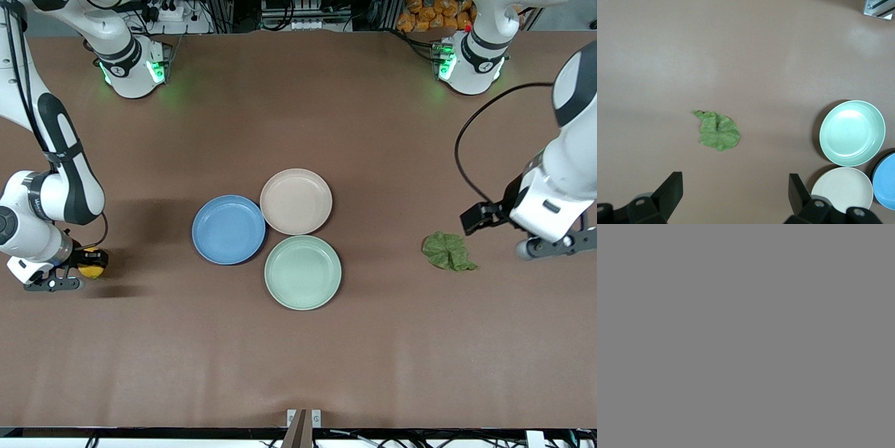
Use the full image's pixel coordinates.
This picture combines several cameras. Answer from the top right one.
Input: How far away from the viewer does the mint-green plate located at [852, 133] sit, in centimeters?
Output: 54 centimeters
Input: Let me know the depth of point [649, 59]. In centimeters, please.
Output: 48 centimeters
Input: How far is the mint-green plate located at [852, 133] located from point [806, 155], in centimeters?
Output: 15 centimeters
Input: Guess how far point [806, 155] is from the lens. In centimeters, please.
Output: 55 centimeters
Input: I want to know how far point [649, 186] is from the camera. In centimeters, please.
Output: 54 centimeters
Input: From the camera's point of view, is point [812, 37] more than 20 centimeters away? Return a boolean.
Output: true
